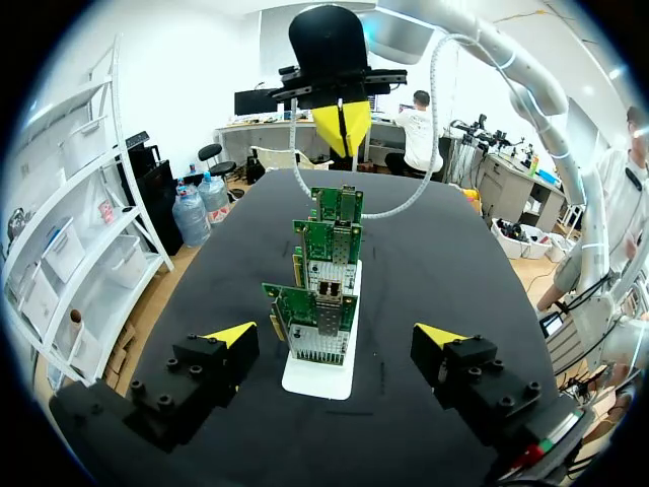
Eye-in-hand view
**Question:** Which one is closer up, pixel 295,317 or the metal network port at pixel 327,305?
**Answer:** The metal network port at pixel 327,305

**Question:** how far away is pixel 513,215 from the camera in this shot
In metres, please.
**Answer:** 1.495 metres

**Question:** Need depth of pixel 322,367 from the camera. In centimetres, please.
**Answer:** 22.8 centimetres

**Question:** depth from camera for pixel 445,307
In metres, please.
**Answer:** 0.299 metres

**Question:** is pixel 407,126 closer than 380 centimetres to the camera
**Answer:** Yes

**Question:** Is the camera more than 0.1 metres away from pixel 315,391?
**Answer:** Yes

